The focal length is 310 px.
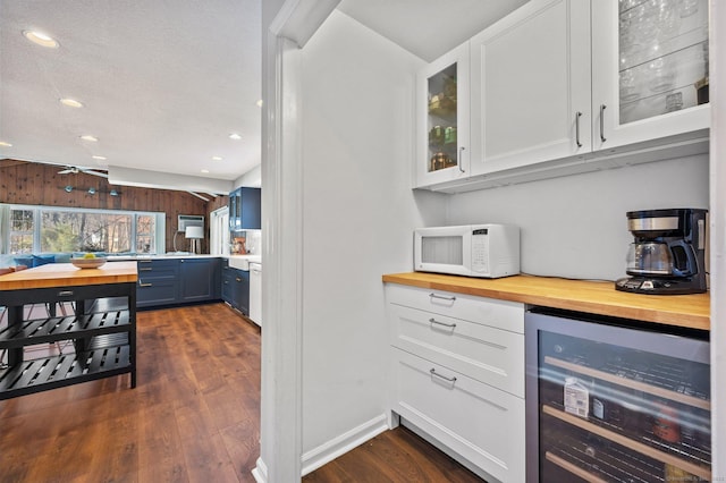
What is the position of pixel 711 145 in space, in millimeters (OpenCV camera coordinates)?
(593, -163, 519)

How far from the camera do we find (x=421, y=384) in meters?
1.56

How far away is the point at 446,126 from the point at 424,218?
0.58 m

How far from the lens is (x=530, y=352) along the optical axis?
112 centimetres

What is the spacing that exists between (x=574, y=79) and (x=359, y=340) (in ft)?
5.15

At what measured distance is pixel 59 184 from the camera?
6266mm

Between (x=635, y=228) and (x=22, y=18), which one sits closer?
(x=635, y=228)

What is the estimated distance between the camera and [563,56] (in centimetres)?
132

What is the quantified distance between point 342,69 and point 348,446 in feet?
6.43

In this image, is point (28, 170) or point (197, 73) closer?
point (197, 73)

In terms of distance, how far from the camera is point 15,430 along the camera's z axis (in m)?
1.72

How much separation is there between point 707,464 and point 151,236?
880cm

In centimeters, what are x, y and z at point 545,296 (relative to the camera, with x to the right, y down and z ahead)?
(64, 19, 107)

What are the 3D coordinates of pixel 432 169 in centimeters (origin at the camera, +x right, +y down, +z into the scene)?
(43, -44, 187)

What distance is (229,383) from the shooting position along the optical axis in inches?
90.5

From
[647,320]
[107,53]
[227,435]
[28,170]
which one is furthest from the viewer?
[28,170]

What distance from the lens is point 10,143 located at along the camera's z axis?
3.79m

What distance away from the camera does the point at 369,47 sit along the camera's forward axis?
5.65 ft

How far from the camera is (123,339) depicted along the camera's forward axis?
2.75 m

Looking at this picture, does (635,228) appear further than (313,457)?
No

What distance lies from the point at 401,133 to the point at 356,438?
174cm

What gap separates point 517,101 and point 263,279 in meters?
1.47

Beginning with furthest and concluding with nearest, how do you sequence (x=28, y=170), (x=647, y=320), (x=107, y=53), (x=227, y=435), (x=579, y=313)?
(x=28, y=170) > (x=107, y=53) > (x=227, y=435) > (x=579, y=313) > (x=647, y=320)
